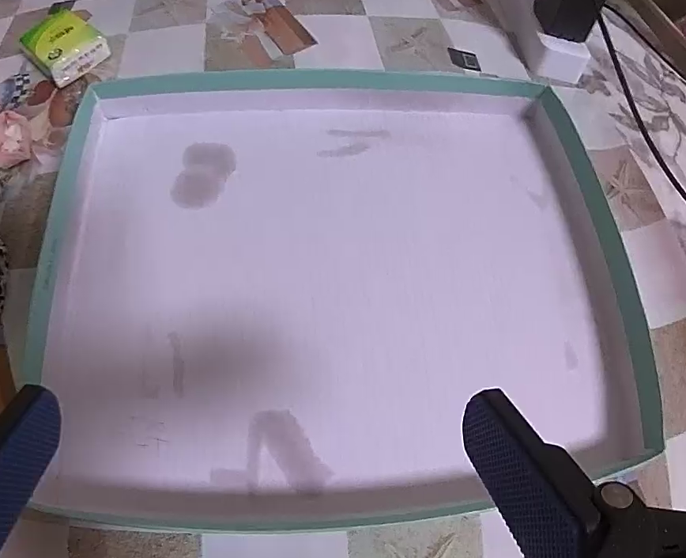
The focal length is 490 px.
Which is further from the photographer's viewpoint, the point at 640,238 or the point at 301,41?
the point at 301,41

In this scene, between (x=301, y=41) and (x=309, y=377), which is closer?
(x=309, y=377)

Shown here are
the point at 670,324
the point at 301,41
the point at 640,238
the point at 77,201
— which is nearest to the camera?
the point at 77,201

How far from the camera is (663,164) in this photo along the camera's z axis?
1.033 ft

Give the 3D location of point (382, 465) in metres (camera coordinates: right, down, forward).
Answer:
(0.019, 0.081, 0.202)

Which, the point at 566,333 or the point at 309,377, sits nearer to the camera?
the point at 309,377

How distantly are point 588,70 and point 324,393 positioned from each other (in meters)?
0.351

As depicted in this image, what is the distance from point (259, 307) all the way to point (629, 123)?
327mm

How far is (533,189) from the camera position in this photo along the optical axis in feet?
0.914

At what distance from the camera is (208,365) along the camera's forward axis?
211 millimetres

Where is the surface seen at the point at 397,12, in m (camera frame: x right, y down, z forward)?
(0.051, -0.210, 0.346)

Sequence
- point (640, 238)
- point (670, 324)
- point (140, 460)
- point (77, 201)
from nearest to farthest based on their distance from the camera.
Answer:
1. point (140, 460)
2. point (77, 201)
3. point (670, 324)
4. point (640, 238)

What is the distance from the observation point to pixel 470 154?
28.4cm

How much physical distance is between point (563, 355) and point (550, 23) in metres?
0.248

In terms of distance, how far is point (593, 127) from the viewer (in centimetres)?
32.0

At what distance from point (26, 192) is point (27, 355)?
11.9cm

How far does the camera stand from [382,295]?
0.236 m

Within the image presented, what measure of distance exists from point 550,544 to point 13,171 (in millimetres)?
318

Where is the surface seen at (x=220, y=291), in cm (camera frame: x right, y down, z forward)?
(-5.8, 0.6, 22.6)

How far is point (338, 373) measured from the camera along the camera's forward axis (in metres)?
0.217

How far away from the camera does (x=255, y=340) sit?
219 millimetres

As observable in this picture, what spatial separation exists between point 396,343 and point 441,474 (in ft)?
0.213

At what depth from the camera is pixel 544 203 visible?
275 millimetres
